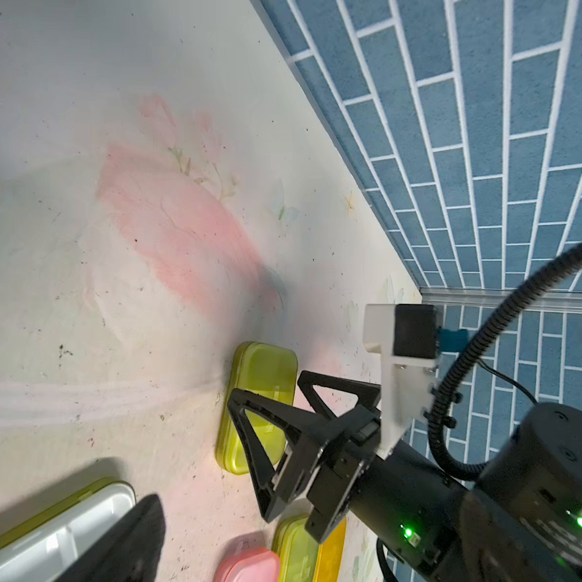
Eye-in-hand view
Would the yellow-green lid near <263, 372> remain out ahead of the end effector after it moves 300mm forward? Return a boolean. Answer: False
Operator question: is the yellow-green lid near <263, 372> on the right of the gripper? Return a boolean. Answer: False
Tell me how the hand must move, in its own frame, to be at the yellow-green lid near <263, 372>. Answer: Left by 40mm, down by 74mm, forward by 155mm
